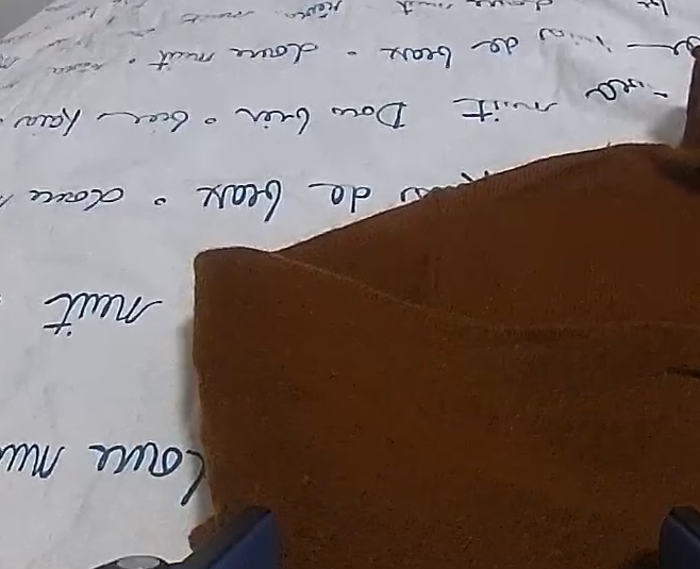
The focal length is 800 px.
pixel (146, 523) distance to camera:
8.1 inches
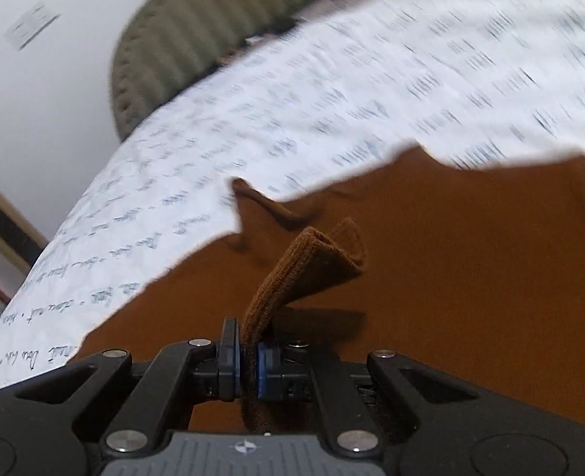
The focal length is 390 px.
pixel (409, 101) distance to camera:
13.7 inches
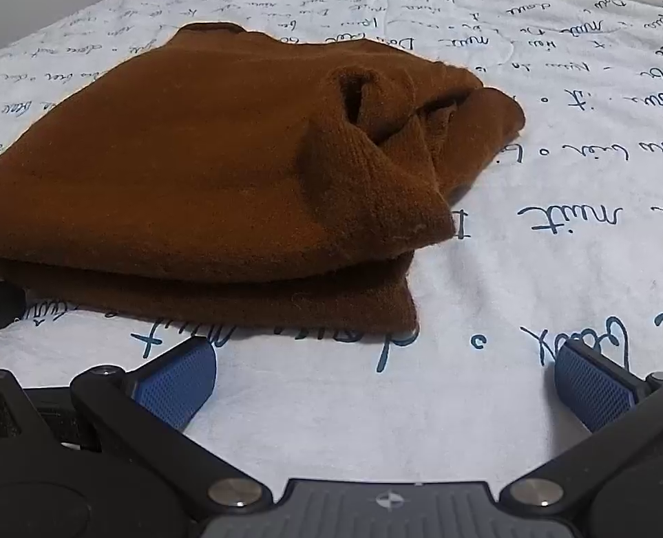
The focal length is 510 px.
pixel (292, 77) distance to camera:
8.9 inches
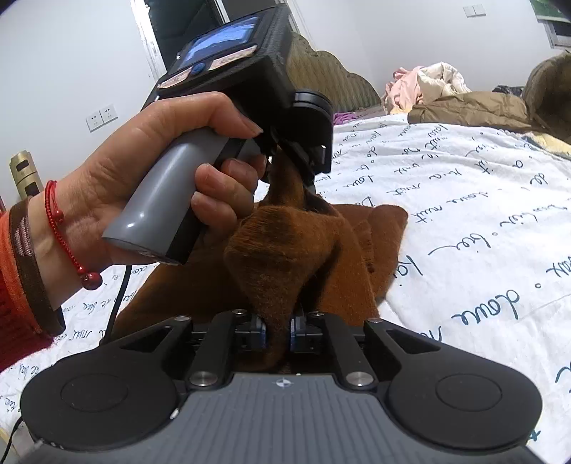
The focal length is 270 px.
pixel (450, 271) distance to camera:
6.4 inches
